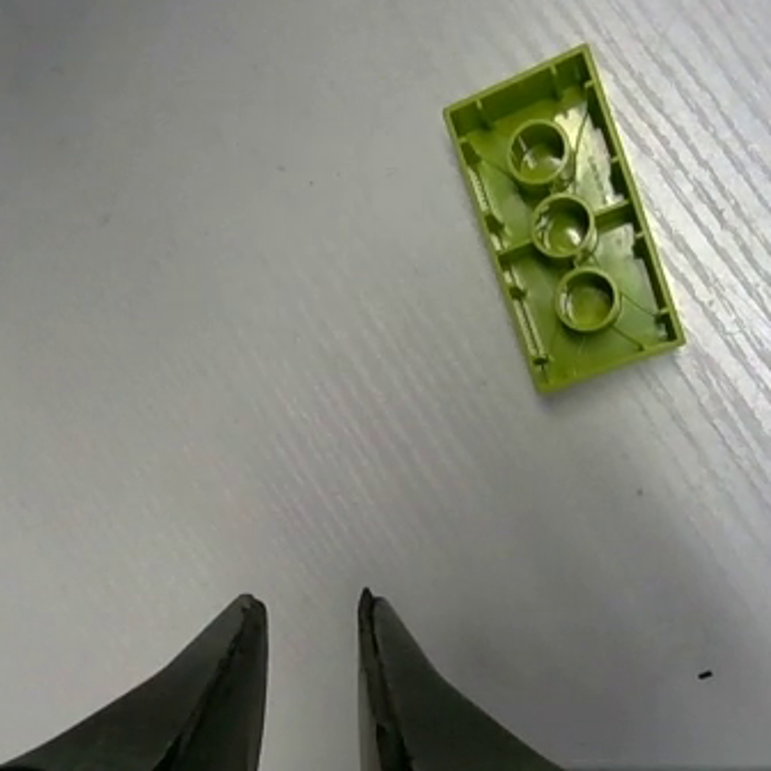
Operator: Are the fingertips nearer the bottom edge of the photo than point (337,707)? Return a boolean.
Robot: False.
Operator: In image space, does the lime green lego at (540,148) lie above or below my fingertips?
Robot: The lime green lego at (540,148) appears above the fingertips in the photo.
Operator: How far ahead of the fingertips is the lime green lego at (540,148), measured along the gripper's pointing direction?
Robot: 10.1 centimeters ahead.
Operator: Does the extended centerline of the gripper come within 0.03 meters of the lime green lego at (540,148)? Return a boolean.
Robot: False
